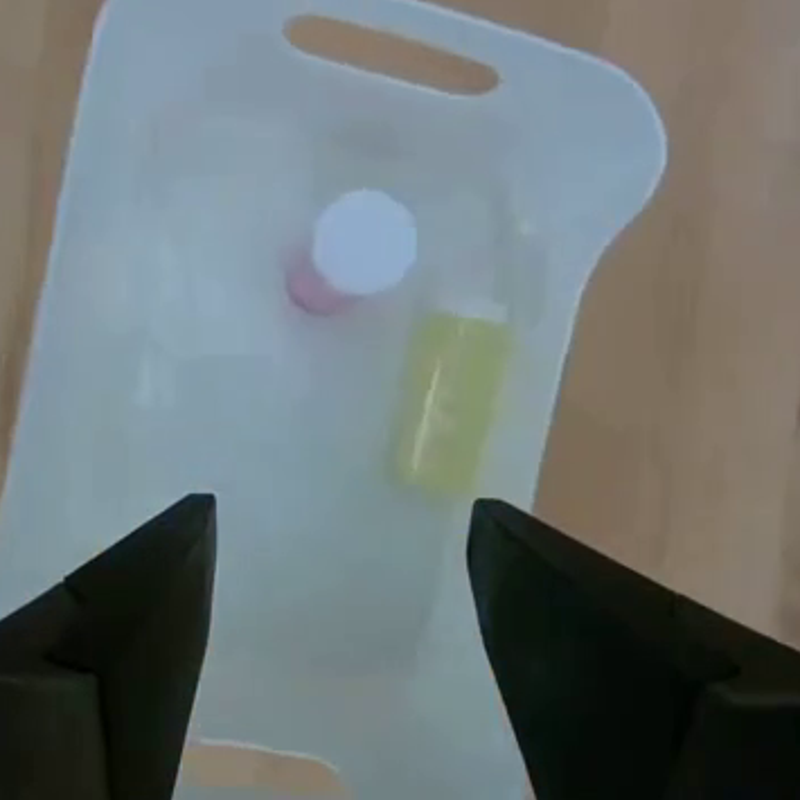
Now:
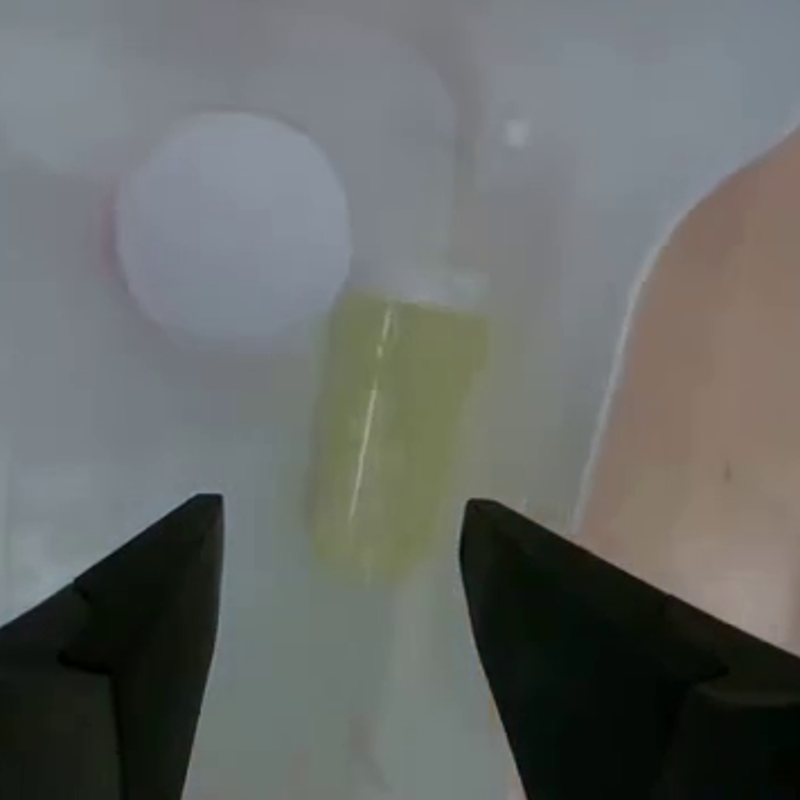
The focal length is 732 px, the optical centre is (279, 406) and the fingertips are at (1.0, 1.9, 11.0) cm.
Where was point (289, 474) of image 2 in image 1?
[376, 424]
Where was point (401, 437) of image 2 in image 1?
[455, 411]
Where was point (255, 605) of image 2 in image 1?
[347, 513]
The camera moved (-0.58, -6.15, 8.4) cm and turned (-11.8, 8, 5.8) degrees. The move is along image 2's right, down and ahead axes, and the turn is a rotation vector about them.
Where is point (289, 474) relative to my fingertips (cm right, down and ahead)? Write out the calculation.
Same point in image 1: (376, 424)
Lens distortion: small
With the camera's turn undone = (376, 424) rotated by (11.8, -8, -5.8) degrees = (267, 267)
Shift in y = 267 - 474 = -207 px
Pixels from centre = 267 - 406 = -139 px
Depth = (focal length * move down - pixels from centre * move ahead) / shift = (732 * (-6.15) - (-139) * 8.4) / (-207) = (-4501.8 - (-1167.6)) / (-207) = -3334.2 / (-207) = 16.1 cm
Right of the camera = (x - centre x) * depth / focal length = (289 - 279) * 16.1 / 732 = 0.2 cm
Down from the camera = (y - centre y) * depth / focal length = (474 - 406) * 16.1 / 732 = 1.5 cm
From the fingertips = (right, down, depth) - fingertips = (0.2, 1.5, 16.1) - (1.0, 1.9, 11.0) = (-0.8, -0.4, 5.1) cm
Between the fingers? no
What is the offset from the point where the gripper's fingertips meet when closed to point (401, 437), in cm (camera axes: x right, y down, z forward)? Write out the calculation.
Same point in image 1: (455, 411)
Lens distortion: small
With the camera's turn undone = (455, 411) rotated by (11.8, -8, -5.8) degrees = (344, 247)
Shift in y = 247 - 437 = -190 px
Pixels from centre = 247 - 406 = -159 px
Depth = (focal length * move down - pixels from centre * move ahead) / shift = (732 * (-6.15) - (-159) * 8.4) / (-190) = (-4501.8 - (-1335.6)) / (-190) = -3166.2 / (-190) = 16.7 cm
Right of the camera = (x - centre x) * depth / focal length = (401 - 279) * 16.7 / 732 = 2.8 cm
Down from the camera = (y - centre y) * depth / focal length = (437 - 406) * 16.7 / 732 = 0.7 cm
From the fingertips = (right, down, depth) - fingertips = (2.8, 0.7, 16.7) - (1.0, 1.9, 11.0) = (1.8, -1.2, 5.7) cm
Between the fingers? no
